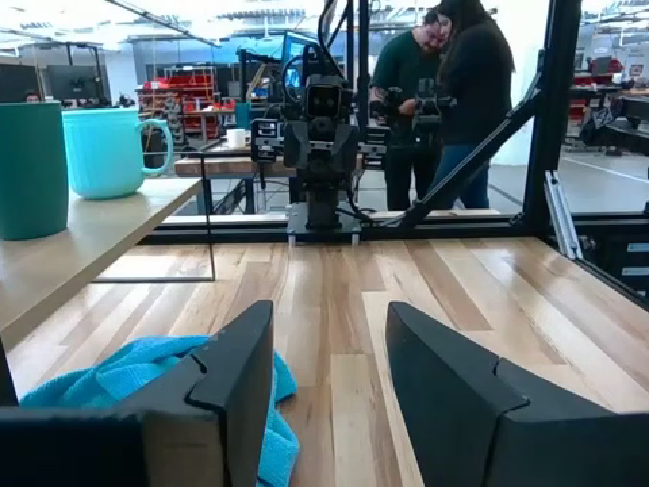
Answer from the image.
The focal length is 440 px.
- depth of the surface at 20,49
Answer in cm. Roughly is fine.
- Approx. 473 centimetres
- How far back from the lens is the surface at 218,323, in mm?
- Approx. 496 millimetres
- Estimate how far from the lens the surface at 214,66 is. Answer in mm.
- Approx. 4786 millimetres
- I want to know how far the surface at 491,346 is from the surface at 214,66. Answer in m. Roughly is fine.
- Approx. 5.00 metres
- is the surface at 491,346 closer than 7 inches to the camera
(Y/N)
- N
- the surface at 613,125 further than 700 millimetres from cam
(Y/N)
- Y
